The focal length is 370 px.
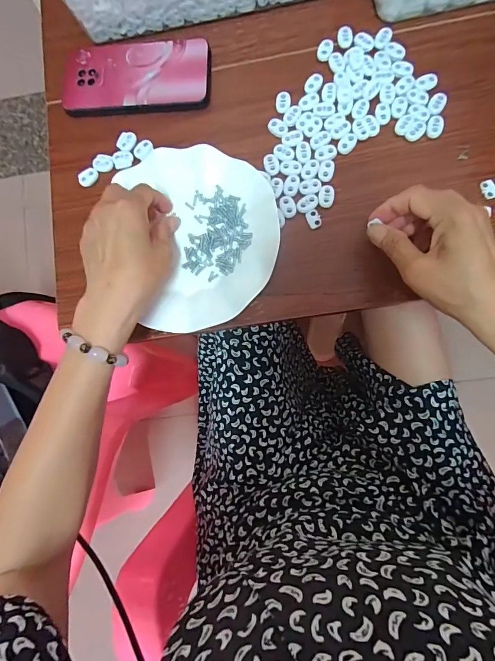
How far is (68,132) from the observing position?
0.419m

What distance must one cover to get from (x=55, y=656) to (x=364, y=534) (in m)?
0.237

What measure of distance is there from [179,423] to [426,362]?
0.647 m

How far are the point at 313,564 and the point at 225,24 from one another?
0.540 meters

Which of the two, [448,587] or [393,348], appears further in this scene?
[393,348]

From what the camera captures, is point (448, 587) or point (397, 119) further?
point (397, 119)

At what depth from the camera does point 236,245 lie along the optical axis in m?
0.377

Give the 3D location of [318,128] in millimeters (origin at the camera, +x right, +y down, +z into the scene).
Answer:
(74, -209, 383)

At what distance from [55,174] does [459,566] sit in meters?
0.510

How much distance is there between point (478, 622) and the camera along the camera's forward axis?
0.191m

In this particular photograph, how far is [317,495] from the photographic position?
0.397 meters

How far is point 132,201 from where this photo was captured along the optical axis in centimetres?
31.8

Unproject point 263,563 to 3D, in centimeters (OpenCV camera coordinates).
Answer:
(1.1, 15.4, 24.5)

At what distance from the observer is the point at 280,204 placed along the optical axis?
378 mm

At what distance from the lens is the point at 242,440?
0.449 meters

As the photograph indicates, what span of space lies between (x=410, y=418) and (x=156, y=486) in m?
0.664

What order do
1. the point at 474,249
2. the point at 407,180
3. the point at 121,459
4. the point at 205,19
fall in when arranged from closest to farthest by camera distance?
1. the point at 474,249
2. the point at 407,180
3. the point at 205,19
4. the point at 121,459

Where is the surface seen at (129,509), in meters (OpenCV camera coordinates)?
(-0.271, 0.410, 0.845)

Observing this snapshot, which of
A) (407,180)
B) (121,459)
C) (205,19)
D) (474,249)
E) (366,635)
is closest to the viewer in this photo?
(366,635)

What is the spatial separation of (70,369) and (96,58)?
0.362 m

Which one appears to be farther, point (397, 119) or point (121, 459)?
point (121, 459)

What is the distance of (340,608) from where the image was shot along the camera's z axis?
0.203 m

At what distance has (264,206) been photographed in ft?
1.190
